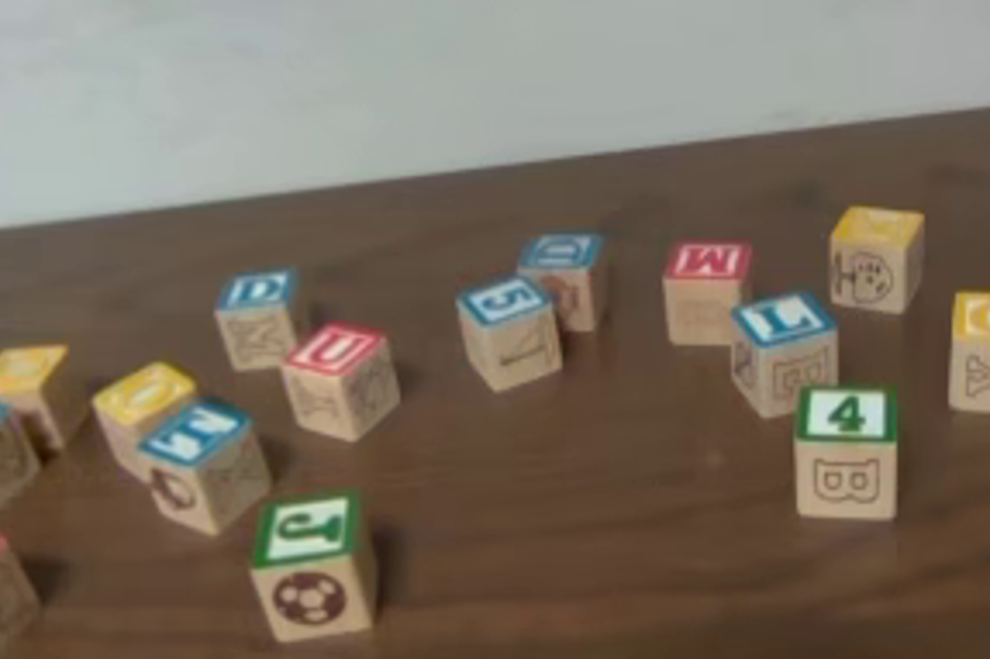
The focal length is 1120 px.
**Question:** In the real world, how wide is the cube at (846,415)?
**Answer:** I'd estimate 1.2 in.

